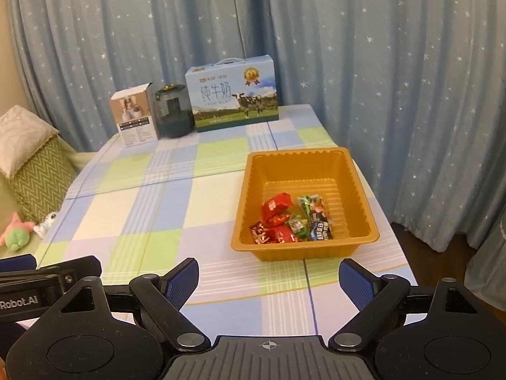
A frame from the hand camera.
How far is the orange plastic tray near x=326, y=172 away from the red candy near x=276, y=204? 16.3cm
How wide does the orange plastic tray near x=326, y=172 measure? 21.8cm
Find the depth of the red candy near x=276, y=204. 49.4cm
